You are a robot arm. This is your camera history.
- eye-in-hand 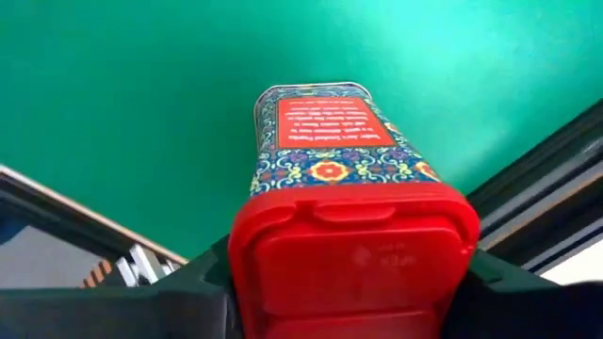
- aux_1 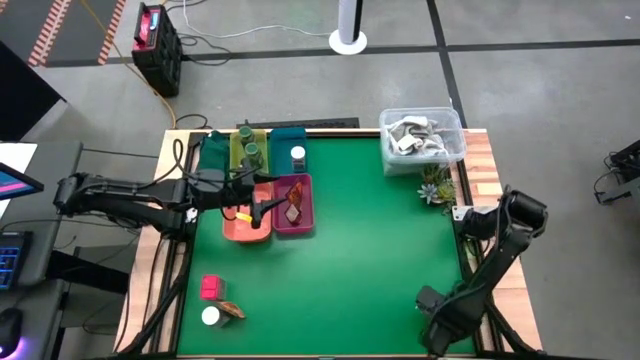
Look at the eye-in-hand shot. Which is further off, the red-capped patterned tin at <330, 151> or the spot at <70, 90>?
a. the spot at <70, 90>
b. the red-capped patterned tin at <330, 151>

a.

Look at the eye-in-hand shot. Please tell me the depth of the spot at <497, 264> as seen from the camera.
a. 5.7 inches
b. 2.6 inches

b.

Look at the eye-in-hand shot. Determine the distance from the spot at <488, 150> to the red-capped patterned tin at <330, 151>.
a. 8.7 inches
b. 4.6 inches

b.

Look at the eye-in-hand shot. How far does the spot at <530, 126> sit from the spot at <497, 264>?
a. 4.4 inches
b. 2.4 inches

a.

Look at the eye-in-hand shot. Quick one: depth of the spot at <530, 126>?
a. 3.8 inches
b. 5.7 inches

b.

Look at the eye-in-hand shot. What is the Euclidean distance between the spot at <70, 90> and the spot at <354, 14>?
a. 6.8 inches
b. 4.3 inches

b.

